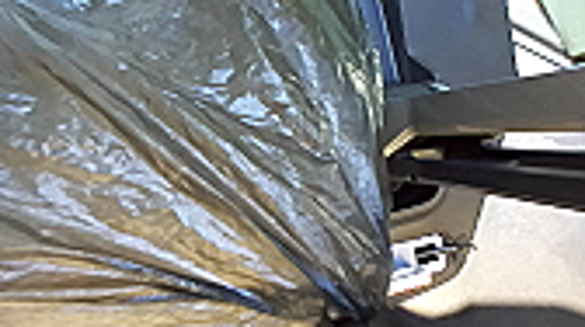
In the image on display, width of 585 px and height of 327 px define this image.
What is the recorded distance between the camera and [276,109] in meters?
0.14

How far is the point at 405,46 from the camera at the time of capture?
49.5 cm

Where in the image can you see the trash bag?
(200, 147)

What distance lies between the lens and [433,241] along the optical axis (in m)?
0.48

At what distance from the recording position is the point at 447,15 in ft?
1.71

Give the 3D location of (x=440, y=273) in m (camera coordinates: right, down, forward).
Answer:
(0.228, 0.169, 0.487)

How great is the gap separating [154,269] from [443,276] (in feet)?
1.59

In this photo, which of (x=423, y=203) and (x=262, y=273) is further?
(x=423, y=203)

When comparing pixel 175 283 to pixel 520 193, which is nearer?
pixel 175 283

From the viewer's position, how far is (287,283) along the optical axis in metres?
0.12

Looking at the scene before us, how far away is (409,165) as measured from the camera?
0.965ft

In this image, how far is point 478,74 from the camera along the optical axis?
0.54 m

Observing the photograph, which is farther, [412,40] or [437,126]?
[412,40]

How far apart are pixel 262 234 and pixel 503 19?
64.0 cm

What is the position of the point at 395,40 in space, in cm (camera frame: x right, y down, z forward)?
(16.3, -19.7, 50.2)

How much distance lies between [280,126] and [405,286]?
1.389ft

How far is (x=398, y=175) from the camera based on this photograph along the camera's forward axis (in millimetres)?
304

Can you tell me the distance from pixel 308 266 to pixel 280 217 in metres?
0.02
